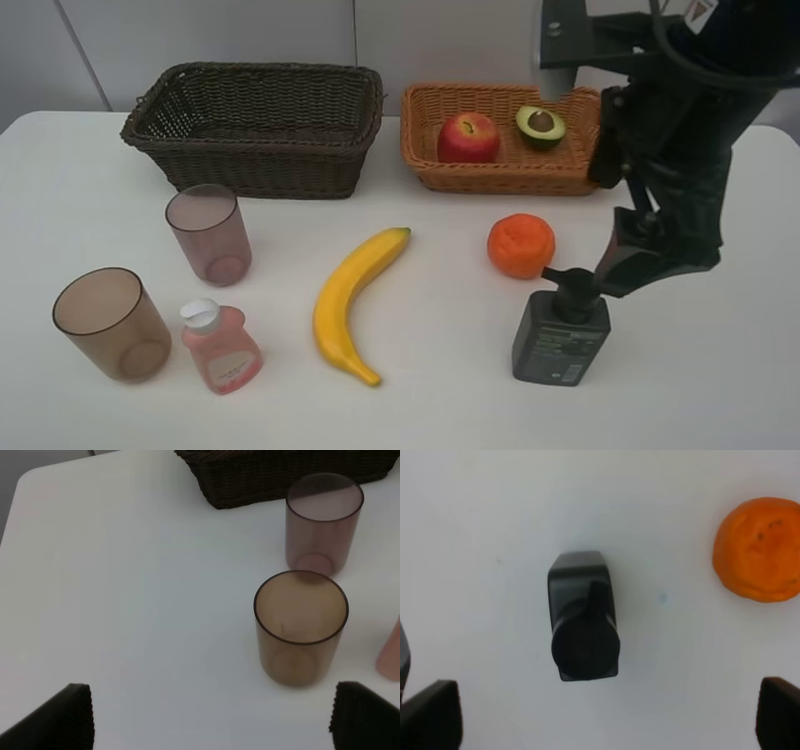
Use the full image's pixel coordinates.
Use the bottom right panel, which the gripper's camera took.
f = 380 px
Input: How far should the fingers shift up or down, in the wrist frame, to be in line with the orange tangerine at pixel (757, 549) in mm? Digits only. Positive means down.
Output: -11
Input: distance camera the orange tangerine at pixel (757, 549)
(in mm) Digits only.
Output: 249
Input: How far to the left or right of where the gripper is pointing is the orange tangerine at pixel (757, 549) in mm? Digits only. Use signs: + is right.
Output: 99
